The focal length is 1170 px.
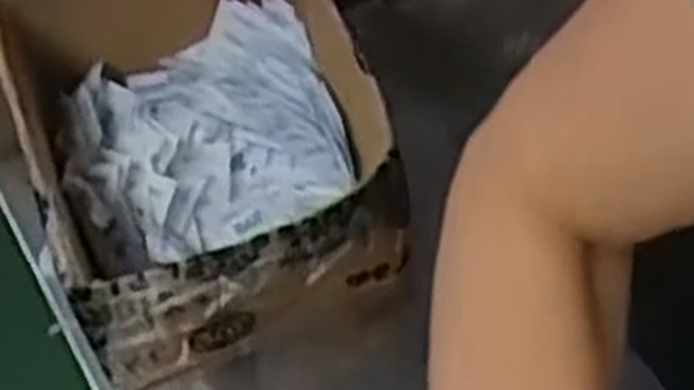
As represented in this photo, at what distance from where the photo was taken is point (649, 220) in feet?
1.126

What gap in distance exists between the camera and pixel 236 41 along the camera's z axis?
0.693 meters

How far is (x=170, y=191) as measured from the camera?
63.9cm

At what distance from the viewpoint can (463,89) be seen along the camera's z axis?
0.952m

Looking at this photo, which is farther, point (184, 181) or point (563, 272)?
point (184, 181)

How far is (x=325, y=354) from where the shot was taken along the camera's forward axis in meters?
0.639

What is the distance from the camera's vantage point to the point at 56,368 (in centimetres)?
63.4

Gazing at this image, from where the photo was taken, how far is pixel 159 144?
0.646 m

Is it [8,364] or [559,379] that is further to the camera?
[8,364]

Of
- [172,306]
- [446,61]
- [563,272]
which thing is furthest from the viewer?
[446,61]

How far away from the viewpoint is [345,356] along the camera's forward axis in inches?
25.43

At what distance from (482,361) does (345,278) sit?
0.230 meters

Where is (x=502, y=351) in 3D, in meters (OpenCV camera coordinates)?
(0.050, 0.050, 0.376)

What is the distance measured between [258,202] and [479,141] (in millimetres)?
293

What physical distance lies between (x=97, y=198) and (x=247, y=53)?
0.124m

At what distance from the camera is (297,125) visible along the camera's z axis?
65.7 cm

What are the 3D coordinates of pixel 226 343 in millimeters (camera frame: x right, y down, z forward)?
(-59, 74, 603)

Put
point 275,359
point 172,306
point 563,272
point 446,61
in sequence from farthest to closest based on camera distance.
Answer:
point 446,61, point 275,359, point 172,306, point 563,272

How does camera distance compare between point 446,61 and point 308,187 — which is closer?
point 308,187

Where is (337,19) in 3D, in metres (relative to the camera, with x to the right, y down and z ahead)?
(-0.005, -0.091, 0.608)

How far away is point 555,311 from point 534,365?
19 mm

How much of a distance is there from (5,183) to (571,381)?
42.1cm

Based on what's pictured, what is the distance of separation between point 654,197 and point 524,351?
0.070 metres
